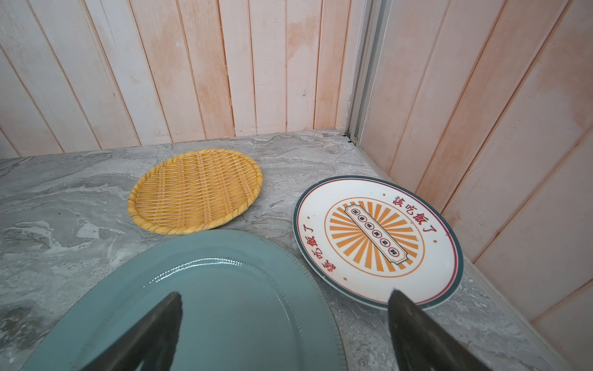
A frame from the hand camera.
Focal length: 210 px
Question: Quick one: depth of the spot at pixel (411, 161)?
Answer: around 0.383 metres

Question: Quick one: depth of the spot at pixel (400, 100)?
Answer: around 0.392 metres

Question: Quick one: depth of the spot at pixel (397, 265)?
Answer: around 0.224 metres

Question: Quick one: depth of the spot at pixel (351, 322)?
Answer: around 0.189 metres

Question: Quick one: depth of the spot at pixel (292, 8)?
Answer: around 0.383 metres

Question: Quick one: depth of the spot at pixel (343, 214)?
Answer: around 0.281 metres

